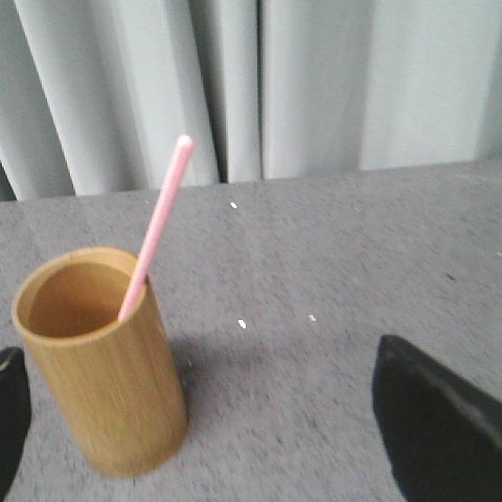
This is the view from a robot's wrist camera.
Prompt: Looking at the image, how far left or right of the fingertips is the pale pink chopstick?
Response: left 2.7 centimeters

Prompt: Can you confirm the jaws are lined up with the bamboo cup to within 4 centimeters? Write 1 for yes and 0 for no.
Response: 0

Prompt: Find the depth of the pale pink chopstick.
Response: 27.3 centimeters

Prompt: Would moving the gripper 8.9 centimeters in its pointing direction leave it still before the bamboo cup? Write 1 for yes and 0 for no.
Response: 1

